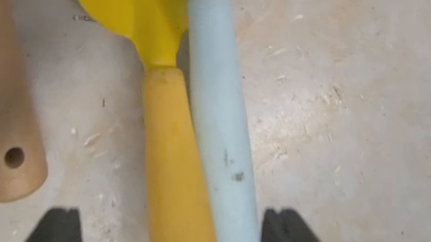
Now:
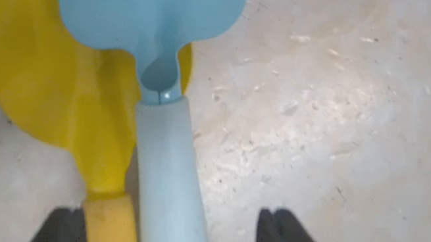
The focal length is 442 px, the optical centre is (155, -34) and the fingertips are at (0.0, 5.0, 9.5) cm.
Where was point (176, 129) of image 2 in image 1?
[222, 13]
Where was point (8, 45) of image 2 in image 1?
out of view
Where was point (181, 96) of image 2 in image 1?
out of view
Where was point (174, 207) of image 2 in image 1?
[222, 72]
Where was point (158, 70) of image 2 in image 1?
out of view
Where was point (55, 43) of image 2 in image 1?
out of view
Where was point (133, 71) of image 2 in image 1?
out of view
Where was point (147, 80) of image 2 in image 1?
out of view
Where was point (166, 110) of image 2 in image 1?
out of view
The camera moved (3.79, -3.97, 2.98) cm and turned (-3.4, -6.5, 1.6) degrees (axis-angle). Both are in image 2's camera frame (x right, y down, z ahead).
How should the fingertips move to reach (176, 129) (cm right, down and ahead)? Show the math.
Same point in image 1: (222, 13)
Lens distortion: small
Without the rotation = (222, 13) rotated by (3.4, 6.5, -1.6) degrees = (275, -15)
Parallax in y = -15 - 129 = -144 px
Pixels from centre = -15 - (-34) = 19 px
Depth = (focal length · move down - pixels from centre · move ahead) / parallax = (442 · (-3.97) - 19 · 2.98) / (-144) = (-1754.74 - 56.62) / (-144) = -1811.36 / (-144) = 12.6 cm
Right of the camera ≈ 0.6 cm
Down from the camera ≈ 4.3 cm
From the fingertips = (right, down, depth) - fingertips = (0.6, 4.3, 12.6) - (0.0, 5.0, 9.5) = (0.6, -0.7, 3.1) cm
If I closed now, would that point be between the fingertips? no
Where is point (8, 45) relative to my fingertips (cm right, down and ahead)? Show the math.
Same point in image 1: out of view, so can't triangulate
Depth ≈ 13.8 cm
Right of the camera ≈ -4.6 cm
Down from the camera ≈ 2.3 cm
From the fingertips = (right, down, depth) - fingertips = (-4.6, 2.3, 13.8) - (0.0, 5.0, 9.5) = (-4.6, -2.7, 4.3) cm
If I closed now, would that point be between the fingertips? no
